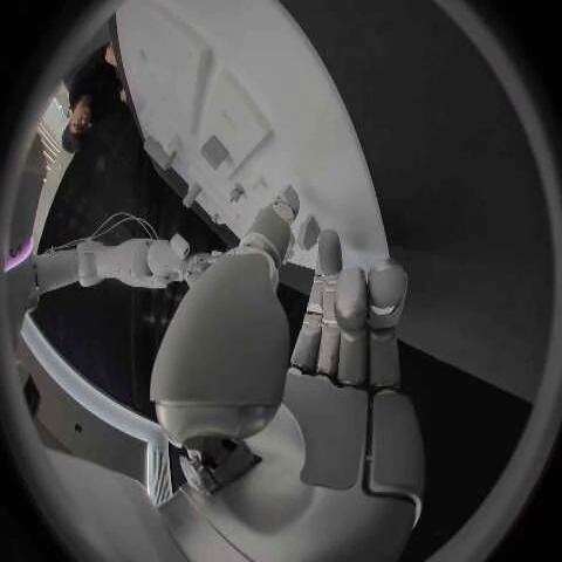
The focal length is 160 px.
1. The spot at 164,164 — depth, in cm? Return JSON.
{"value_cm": 21.9}
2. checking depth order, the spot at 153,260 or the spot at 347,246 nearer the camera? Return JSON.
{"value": "spot at 347,246"}
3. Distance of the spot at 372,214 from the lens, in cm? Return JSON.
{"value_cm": 10.7}
